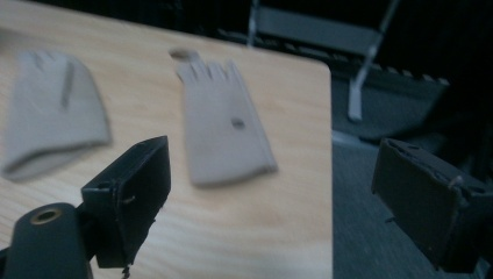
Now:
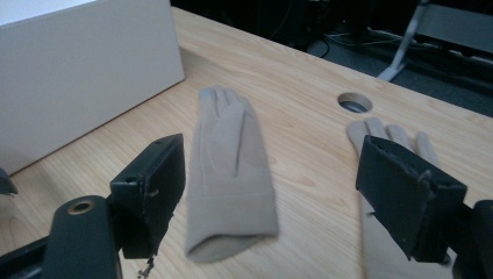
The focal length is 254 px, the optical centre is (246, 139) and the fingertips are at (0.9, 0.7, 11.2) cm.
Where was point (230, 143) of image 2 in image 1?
[55, 87]
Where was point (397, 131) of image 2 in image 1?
[214, 67]
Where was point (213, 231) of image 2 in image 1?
[34, 148]
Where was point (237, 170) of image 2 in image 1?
[66, 106]
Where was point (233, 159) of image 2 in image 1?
[59, 98]
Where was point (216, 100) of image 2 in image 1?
[38, 60]
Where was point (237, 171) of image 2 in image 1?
[65, 107]
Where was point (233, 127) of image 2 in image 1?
[58, 75]
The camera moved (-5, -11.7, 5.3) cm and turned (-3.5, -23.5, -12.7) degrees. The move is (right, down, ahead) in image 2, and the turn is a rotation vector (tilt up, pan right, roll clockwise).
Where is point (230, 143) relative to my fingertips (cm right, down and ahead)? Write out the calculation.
Match in image 1: (55, 87)
Lens distortion: small
Without the rotation = (55, 87) rotated by (3.5, 23.5, 12.7) degrees = (197, 57)
Disparity in y = 57 − 143 = -86 px
Pixels from centre = 57 − 139 = -82 px
Depth = (focal length × move down − pixels from centre × move ahead) ÷ disparity = (254 × (-11.7) − (-82) × 5.3) ÷ (-86) = (-2971.8 − (-434.6)) ÷ (-86) = -2537.2 ÷ (-86) = 29.5 cm
Right of the camera = (x − centre x) × depth ÷ focal length = (230 − 246) × 29.5 ÷ 254 = -1.9 cm
Down from the camera = (y − centre y) × depth ÷ focal length = (143 − 139) × 29.5 ÷ 254 = 0.5 cm
From the fingertips = (right, down, depth) − fingertips = (-1.9, 0.5, 29.5) − (0.9, 0.7, 11.2) = (-2.8, -0.2, 18.3) cm
Between the fingers? no
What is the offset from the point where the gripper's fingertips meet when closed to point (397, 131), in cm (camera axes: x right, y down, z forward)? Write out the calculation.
Match in image 1: (214, 67)
Lens distortion: small
Without the rotation = (214, 67) rotated by (3.5, 23.5, 12.7) degrees = (340, 52)
Disparity in y = 52 − 131 = -79 px
Pixels from centre = 52 − 139 = -87 px
Depth = (focal length × move down − pixels from centre × move ahead) ÷ disparity = (254 × (-11.7) − (-87) × 5.3) ÷ (-79) = (-2971.8 − (-461.1)) ÷ (-79) = -2510.7 ÷ (-79) = 31.8 cm
Right of the camera ≈ 19.1 cm
Down from the camera ≈ -0.9 cm
From the fingertips = (right, down, depth) − fingertips = (19.1, -0.9, 31.8) − (0.9, 0.7, 11.2) = (18.2, -1.6, 20.6) cm
Between the fingers? no
